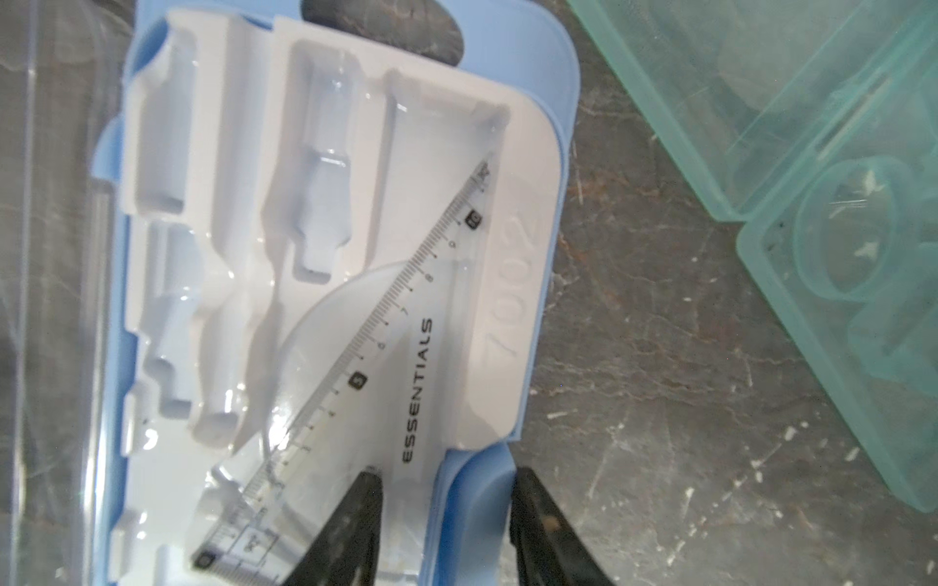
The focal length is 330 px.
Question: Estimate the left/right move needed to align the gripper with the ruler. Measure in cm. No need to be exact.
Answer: 5 left

